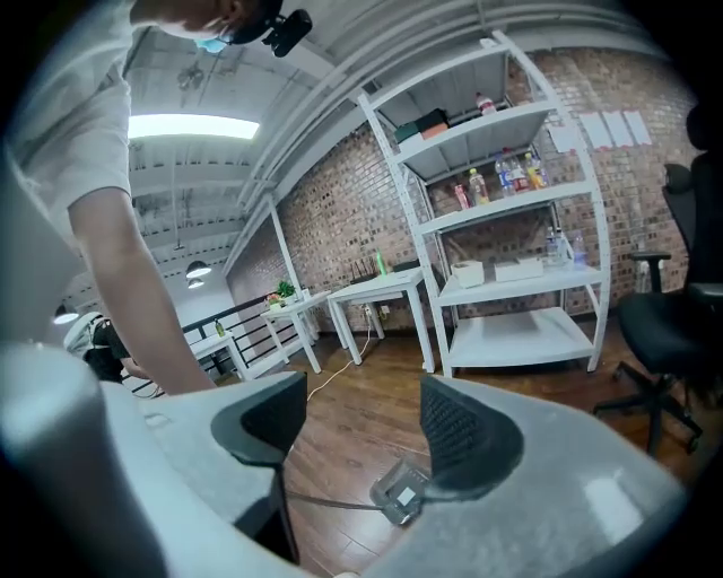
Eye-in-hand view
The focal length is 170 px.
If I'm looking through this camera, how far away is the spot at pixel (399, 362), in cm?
Around 143.9 cm.
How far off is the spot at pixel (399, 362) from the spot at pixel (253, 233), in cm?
Around 373.0 cm.
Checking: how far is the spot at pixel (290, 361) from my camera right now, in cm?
Around 214.6 cm.
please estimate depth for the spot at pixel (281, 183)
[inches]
Around 89.0 in.
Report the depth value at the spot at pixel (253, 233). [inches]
Around 126.3 in.
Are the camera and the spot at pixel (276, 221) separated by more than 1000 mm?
Yep.
